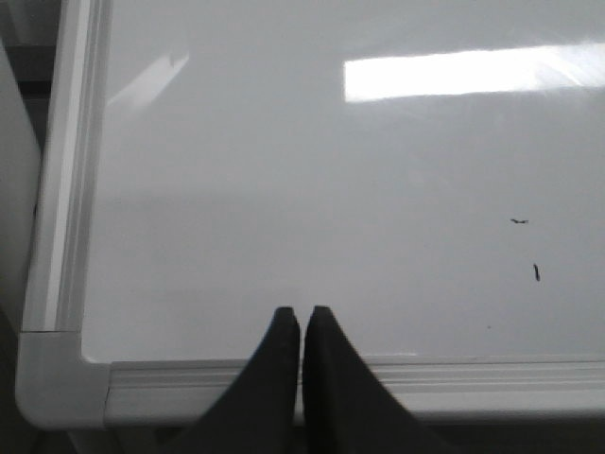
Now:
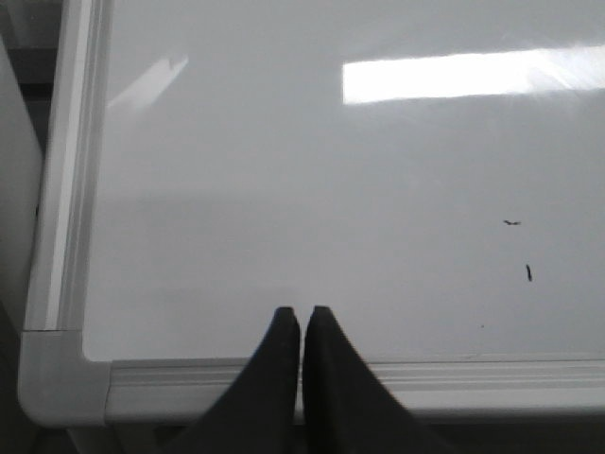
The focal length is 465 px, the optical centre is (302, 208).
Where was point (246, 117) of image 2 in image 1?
[247, 115]
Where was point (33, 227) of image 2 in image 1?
[31, 226]
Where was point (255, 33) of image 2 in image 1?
[257, 29]
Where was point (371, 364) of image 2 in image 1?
[373, 366]
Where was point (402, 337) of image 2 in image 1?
[407, 338]
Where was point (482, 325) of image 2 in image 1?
[489, 326]
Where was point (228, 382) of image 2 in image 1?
[227, 384]
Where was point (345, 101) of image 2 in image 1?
[348, 99]
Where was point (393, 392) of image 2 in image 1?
[396, 393]
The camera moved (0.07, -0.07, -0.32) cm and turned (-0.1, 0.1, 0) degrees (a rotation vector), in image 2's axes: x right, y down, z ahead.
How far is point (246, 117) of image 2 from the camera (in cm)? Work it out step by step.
Match in image 1: (247, 115)
Lens distortion: small
Corrected for the turn = (247, 115) rotated by (0.1, -0.1, 0) degrees = (246, 114)
Shift in y = 114 − 117 = -3 px, too small to triangulate
Depth by eye ≈ 19.6 cm
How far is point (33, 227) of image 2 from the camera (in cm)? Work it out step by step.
Match in image 1: (31, 226)
Lens distortion: small
Corrected for the turn = (31, 226) rotated by (0.1, -0.1, 0) degrees = (30, 225)
Shift in x = 30 − 33 = -3 px, too small to triangulate
Depth by eye ≈ 18.0 cm
